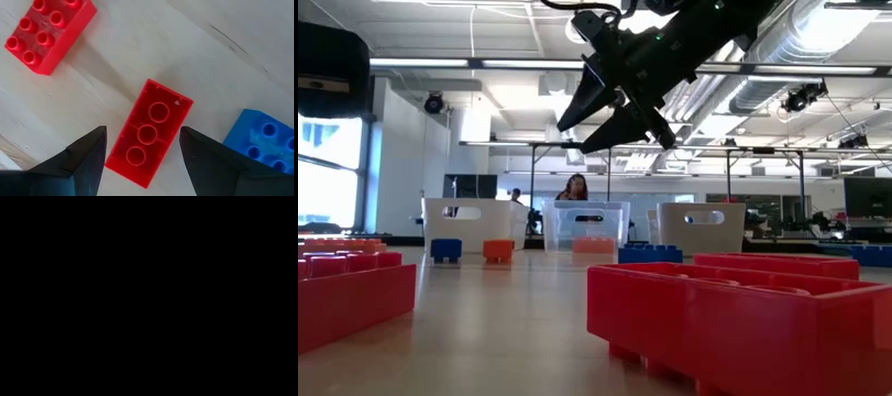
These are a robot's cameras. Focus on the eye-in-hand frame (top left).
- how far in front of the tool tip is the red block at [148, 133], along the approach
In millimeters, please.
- 6 millimeters
